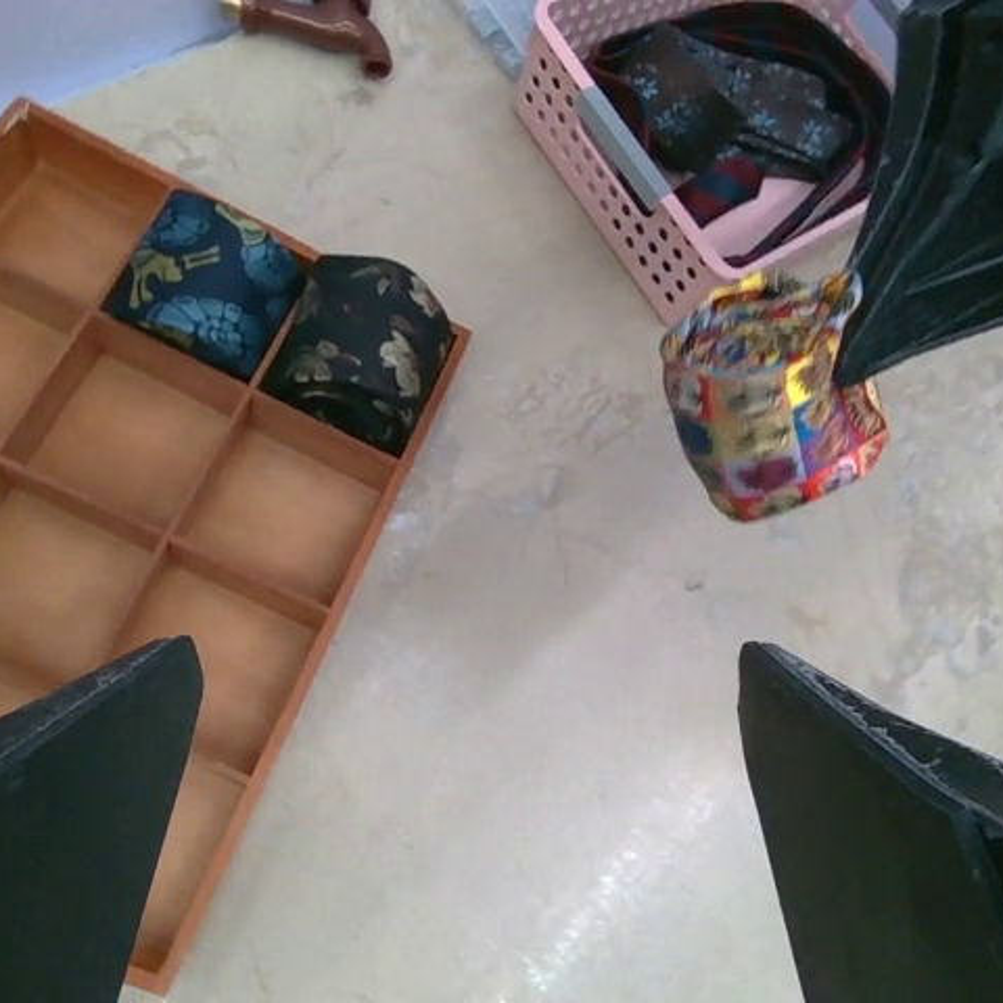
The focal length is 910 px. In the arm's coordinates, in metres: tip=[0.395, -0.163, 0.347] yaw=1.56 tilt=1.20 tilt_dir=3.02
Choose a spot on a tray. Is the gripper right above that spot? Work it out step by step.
Tray: pixel (7, 496)
Where the gripper would land: (303, 773)
Gap right in the picture ≈ -0.154 m
Gap up in the picture ≈ 0.125 m
Picture right, in the arm's axes = (cos(yaw), sin(yaw)) = (cos(1.56), sin(1.56)) = (0.011, 1.000)
Picture up, in the arm's axes = (-sin(yaw), cos(yaw)) = (-1.000, 0.011)
Move = gap right × picture right + gap up × picture up = -0.154 × (0.011, 1.000) + 0.125 × (-1.000, 0.011) = (-0.127, -0.153) m
Target = tip + move = (0.395, -0.163) + (-0.127, -0.153) = (0.268, -0.316) m
Distance to move = √((-0.127)² + (-0.153)²) = 0.199 m
Lined up (within 0.02 m)? 0.199 ≥ 0.02, so no
